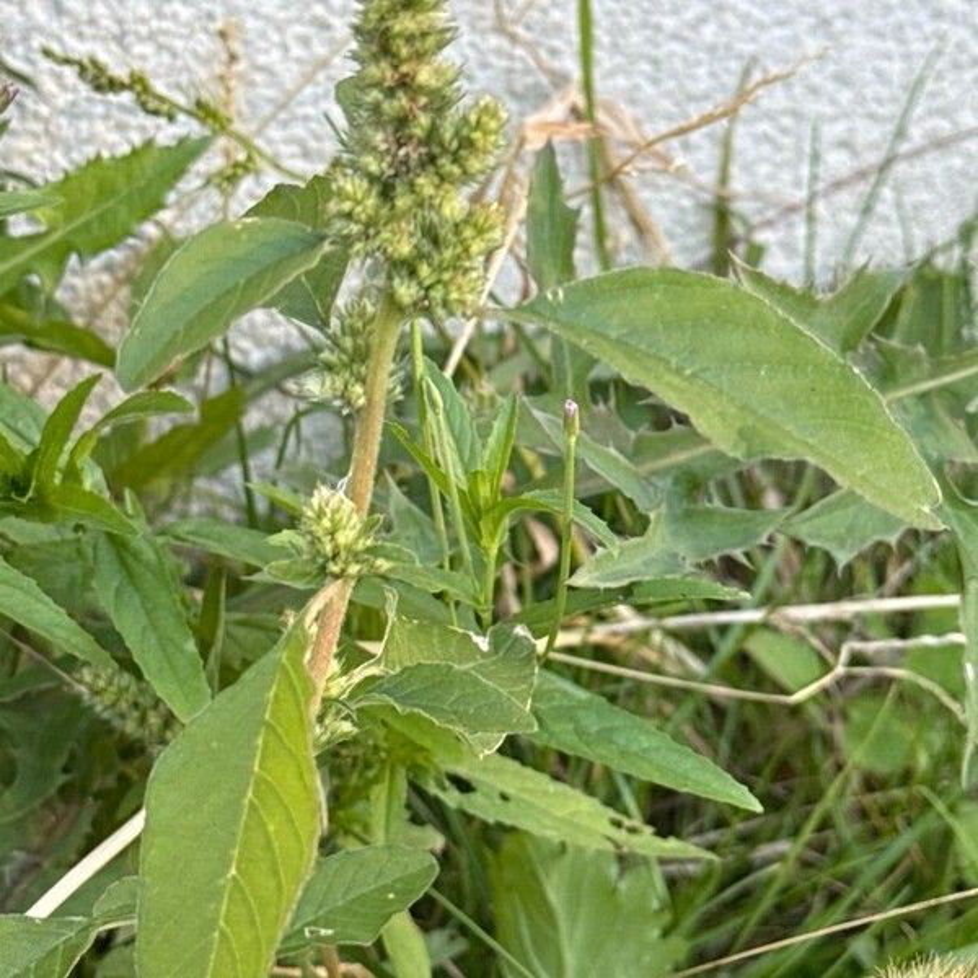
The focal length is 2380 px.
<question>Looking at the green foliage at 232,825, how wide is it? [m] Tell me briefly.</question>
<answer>Somewhere near 0.025 m.</answer>
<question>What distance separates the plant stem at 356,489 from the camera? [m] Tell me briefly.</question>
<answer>Its depth is about 0.396 m.</answer>
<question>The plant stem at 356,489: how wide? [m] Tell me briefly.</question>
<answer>Around 0.004 m, I'd say.</answer>
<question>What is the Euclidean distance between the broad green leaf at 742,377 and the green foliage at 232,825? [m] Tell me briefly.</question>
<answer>0.111 m or so.</answer>
